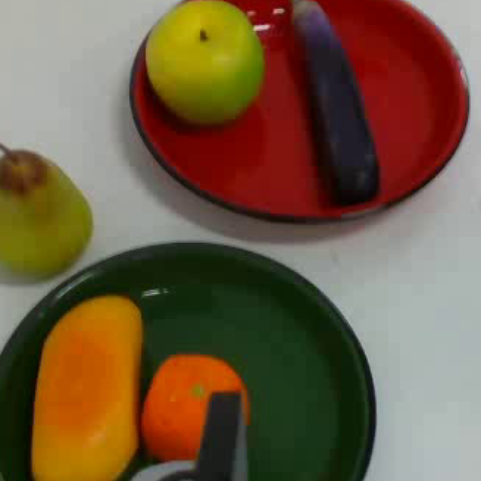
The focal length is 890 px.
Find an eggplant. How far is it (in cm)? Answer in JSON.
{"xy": [341, 124], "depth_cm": 59.8}
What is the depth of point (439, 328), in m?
0.57
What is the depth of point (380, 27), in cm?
69.8
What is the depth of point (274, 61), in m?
0.69
